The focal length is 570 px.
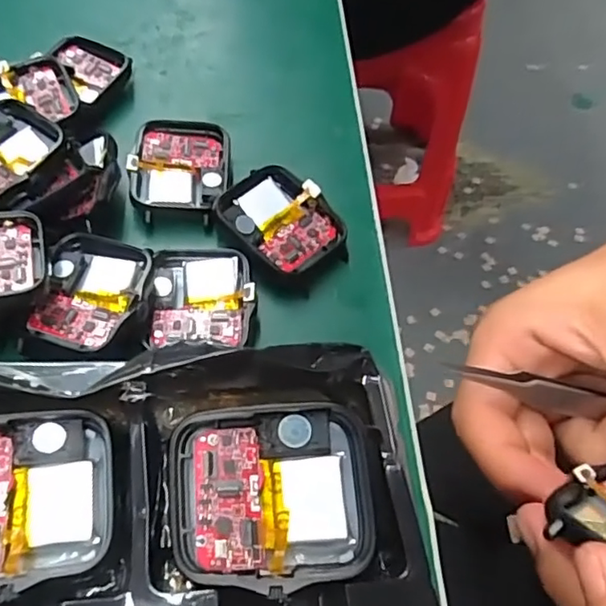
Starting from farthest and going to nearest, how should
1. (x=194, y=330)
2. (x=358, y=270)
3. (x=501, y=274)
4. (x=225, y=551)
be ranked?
(x=501, y=274) → (x=358, y=270) → (x=194, y=330) → (x=225, y=551)

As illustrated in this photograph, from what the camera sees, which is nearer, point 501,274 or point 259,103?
point 259,103

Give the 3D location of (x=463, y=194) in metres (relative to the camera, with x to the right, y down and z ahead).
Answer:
(0.315, -0.211, 1.229)

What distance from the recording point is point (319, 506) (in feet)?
0.391

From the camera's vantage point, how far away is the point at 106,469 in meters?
0.122

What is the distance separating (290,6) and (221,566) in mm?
275

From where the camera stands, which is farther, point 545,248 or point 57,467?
point 545,248

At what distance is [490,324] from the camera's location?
0.694ft

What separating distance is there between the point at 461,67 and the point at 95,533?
93.1cm

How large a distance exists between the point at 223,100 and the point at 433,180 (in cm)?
84.1

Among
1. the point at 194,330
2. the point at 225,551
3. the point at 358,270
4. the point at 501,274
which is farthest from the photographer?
the point at 501,274

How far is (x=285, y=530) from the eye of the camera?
0.382 feet

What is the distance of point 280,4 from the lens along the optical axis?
30.0 centimetres

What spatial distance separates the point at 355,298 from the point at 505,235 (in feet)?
3.430

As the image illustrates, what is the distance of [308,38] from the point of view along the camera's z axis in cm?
28.6

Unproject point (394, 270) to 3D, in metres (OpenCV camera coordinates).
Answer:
(0.168, -0.057, 1.123)

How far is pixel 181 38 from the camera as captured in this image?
277 millimetres

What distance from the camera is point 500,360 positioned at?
0.200 meters

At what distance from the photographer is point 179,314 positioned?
188mm

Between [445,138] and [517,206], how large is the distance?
30.8 centimetres

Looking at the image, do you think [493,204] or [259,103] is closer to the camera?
[259,103]

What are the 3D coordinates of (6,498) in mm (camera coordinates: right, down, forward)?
(-65, 43, 113)

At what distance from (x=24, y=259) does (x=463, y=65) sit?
2.850ft
